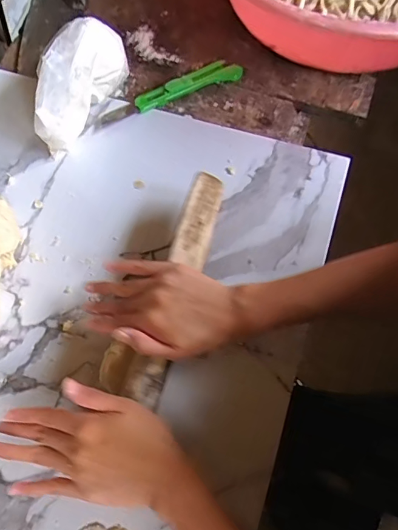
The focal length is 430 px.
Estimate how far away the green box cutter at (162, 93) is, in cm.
53.4
